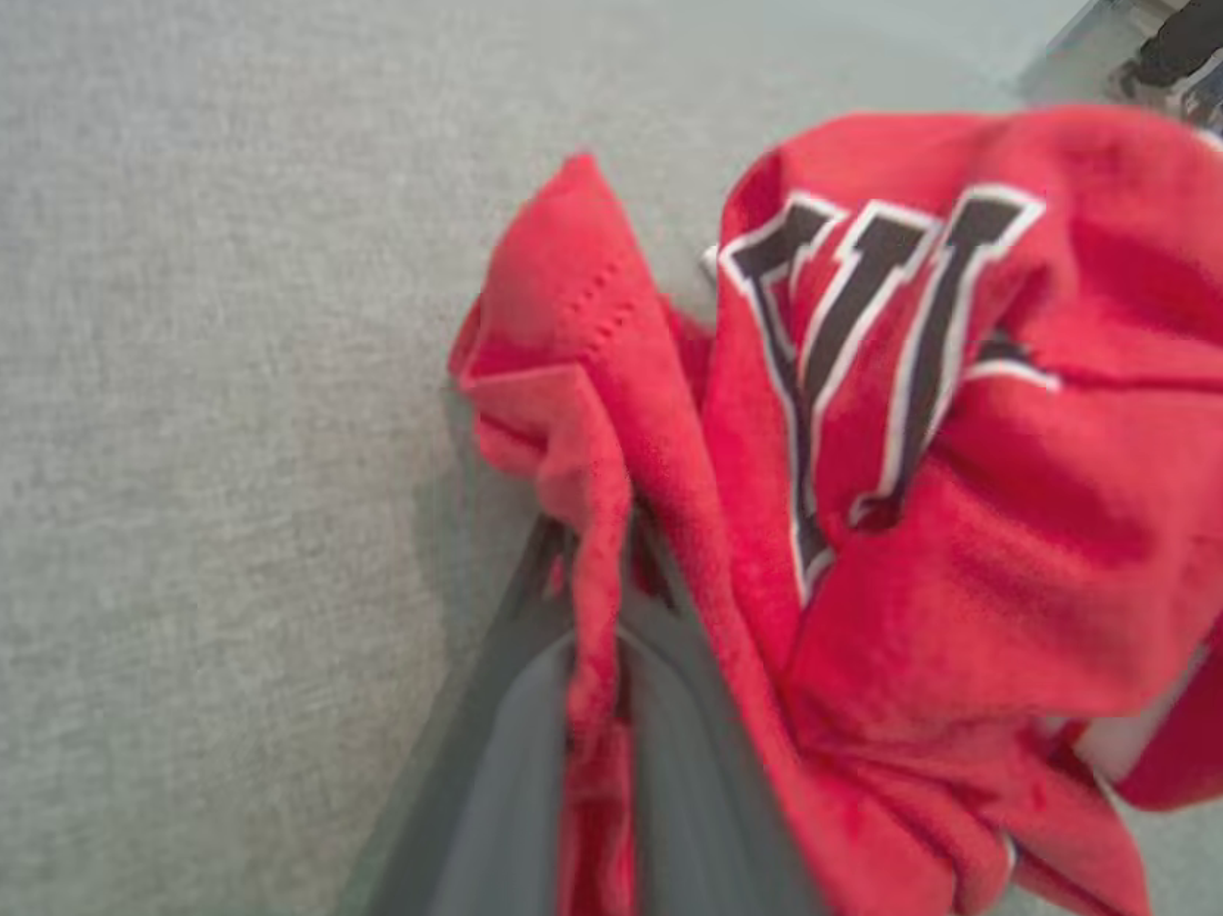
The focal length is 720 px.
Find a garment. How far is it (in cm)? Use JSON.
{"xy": [977, 469], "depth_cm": 9.6}
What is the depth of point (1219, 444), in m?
0.088
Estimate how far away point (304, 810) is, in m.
0.103
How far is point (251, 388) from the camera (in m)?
0.130
